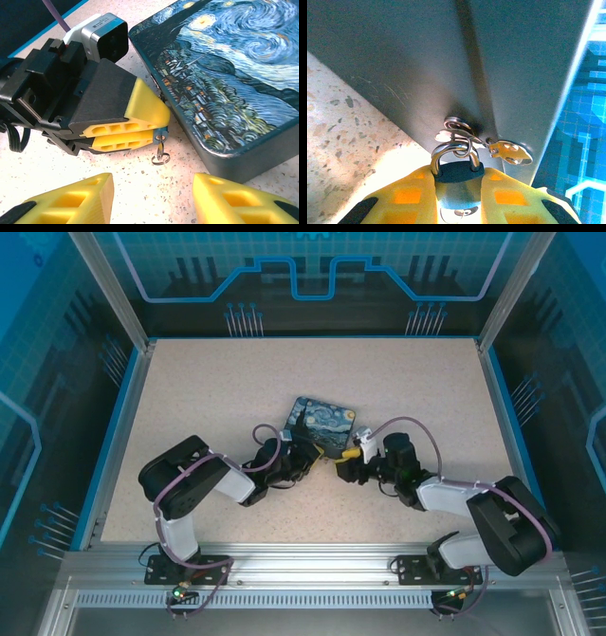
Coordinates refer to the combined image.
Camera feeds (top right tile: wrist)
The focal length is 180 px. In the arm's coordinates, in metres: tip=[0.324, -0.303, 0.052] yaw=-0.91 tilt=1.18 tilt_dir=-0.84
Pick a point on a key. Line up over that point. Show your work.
Key: pixel (511, 153)
Spot straight below the gripper: (396, 159)
Error right in the image ≈ 0.003 m
Error up in the image ≈ 0.019 m
Image right, in the arm's axes = (cos(yaw), sin(yaw)) = (cos(-0.91), sin(-0.91)) = (0.614, -0.790)
Image up, in the arm's axes = (-sin(yaw), cos(yaw)) = (0.790, 0.614)
Move = error right × image right + error up × image up = 0.003 × (0.614, -0.790) + 0.019 × (0.790, 0.614) = (0.017, 0.009) m
Goal = tip + move = (0.324, -0.303) + (0.017, 0.009) = (0.341, -0.294) m
Distance to move = √(0.017² + 0.009²) = 0.019 m
Lined up before the move (within 0.02 m)? 0.019 < 0.02, so yes
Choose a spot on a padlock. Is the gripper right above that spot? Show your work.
Padlock: pixel (456, 173)
Spot straight below the gripper: (396, 159)
Error right in the image ≈ -0.005 m, after correcting for the viewing angle (in raw pixels, the point is right of the landing spot)
Error up in the image ≈ 0.008 m, after correcting for the viewing angle (in raw pixels, the point is below the landing spot)
Image right, in the arm's axes = (cos(yaw), sin(yaw)) = (cos(-0.91), sin(-0.91)) = (0.614, -0.790)
Image up, in the arm's axes = (-sin(yaw), cos(yaw)) = (0.790, 0.614)
Move = error right × image right + error up × image up = -0.005 × (0.614, -0.790) + 0.008 × (0.790, 0.614) = (0.003, 0.009) m
Goal = tip + move = (0.324, -0.303) + (0.003, 0.009) = (0.327, -0.294) m
Distance to move = √(0.003² + 0.009²) = 0.009 m
Lined up (within 0.02 m)? 0.009 < 0.02, so yes
